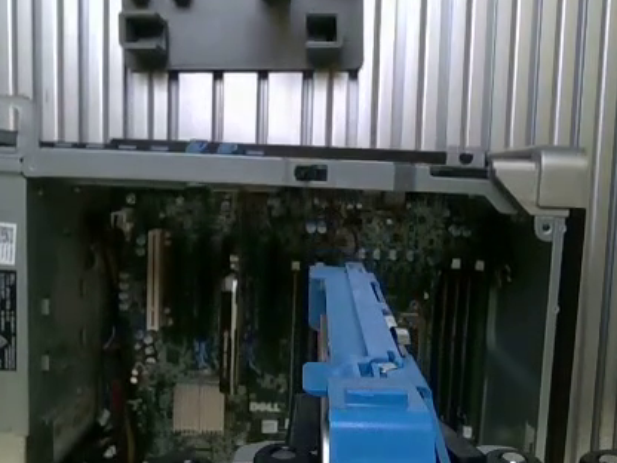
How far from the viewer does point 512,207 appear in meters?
0.37

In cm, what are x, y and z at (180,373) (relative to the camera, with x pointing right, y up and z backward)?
(-11.3, -12.5, -51.7)

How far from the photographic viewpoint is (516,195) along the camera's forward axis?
35.7 centimetres

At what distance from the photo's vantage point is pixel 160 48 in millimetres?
486

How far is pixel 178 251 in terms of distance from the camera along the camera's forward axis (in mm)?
509

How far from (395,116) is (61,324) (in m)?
0.32

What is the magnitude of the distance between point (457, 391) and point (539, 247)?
0.19 metres

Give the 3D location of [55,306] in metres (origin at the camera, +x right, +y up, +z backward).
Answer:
(-0.175, -0.052, -0.406)

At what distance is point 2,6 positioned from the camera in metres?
0.51

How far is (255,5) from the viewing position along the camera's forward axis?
1.650 ft

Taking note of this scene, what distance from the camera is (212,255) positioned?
0.51 meters

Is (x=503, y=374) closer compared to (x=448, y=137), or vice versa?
(x=503, y=374)

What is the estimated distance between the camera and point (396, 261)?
1.669 feet

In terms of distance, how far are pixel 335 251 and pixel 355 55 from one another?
0.17 metres

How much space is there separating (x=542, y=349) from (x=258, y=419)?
10.30 inches

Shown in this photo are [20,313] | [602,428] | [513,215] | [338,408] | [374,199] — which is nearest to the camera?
[338,408]

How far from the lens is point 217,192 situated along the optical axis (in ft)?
1.66

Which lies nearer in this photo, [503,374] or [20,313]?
[20,313]

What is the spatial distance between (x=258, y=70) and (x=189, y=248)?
0.541 feet

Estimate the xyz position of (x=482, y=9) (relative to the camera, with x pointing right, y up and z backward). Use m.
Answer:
(0.151, 0.192, -0.509)

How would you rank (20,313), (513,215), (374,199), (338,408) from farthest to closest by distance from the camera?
(374,199)
(513,215)
(20,313)
(338,408)

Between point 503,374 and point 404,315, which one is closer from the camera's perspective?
point 503,374

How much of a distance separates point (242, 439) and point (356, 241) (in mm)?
206
